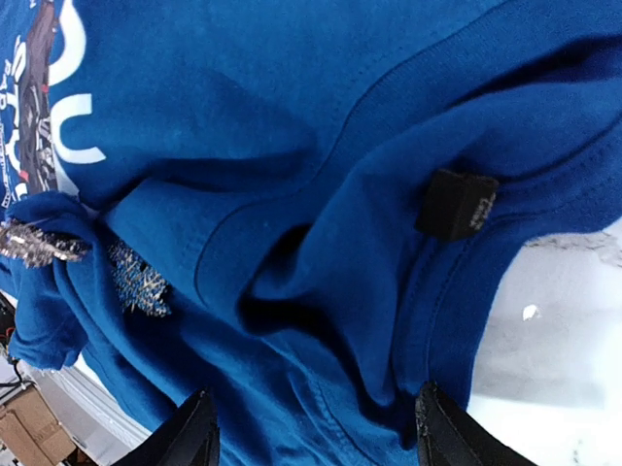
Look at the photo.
Scanning the image from right to left, would you reach the sparkly brooch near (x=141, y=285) after or before the gripper?

after

If the clothing were turned to face away from the sparkly brooch, which way would it face in the image, left or right?

right

Scanning the photo from top to bottom, which of the sparkly brooch or the clothing would you reach first?

the clothing

If the photo were read like a map with north at the top, which of the clothing or the sparkly brooch would be further north?

the clothing

